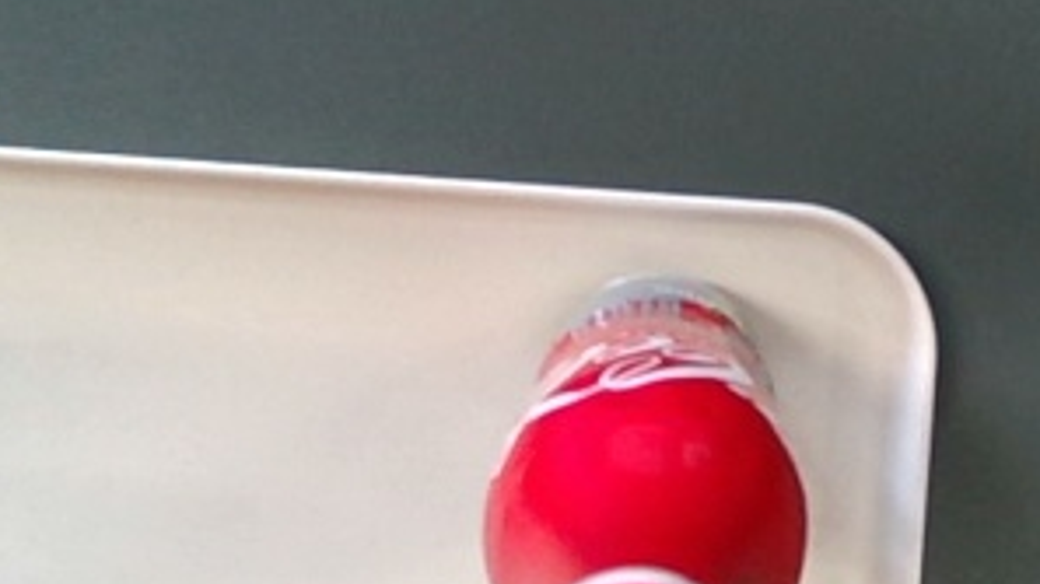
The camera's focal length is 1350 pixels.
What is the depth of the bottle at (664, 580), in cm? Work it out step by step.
Real size ~ 3.8 cm
Edges: (491, 580), (796, 580)
Size in the image = 796 - 491 = 305 px
Distance = focal length * real size / size in the image = 1350 * 3.8 / 305 = 16.8 cm
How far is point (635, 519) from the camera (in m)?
0.16
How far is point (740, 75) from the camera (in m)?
0.33
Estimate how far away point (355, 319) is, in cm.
32.8
